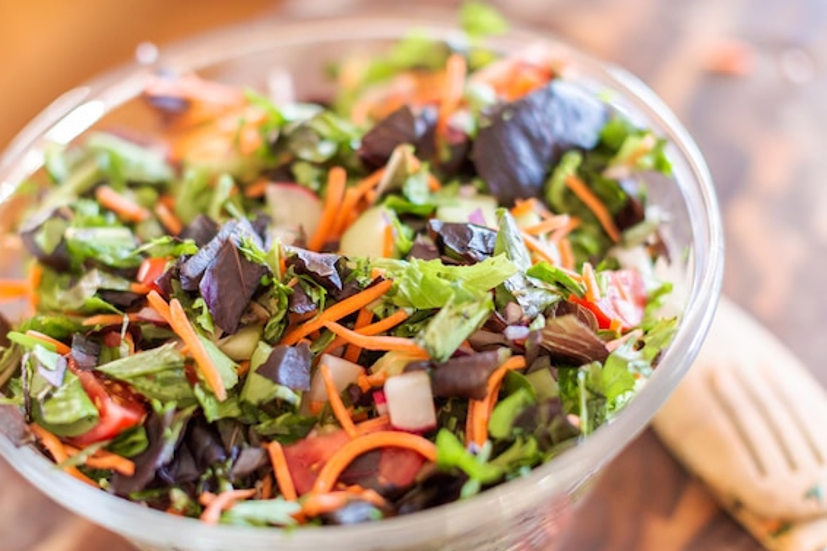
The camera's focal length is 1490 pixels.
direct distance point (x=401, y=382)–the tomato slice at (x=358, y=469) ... 3 cm.
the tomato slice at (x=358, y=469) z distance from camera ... 47 cm.
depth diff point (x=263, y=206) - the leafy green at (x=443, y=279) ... 9 cm.
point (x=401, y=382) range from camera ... 47 cm.
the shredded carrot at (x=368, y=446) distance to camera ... 47 cm.
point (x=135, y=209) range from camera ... 58 cm.
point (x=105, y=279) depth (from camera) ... 53 cm.
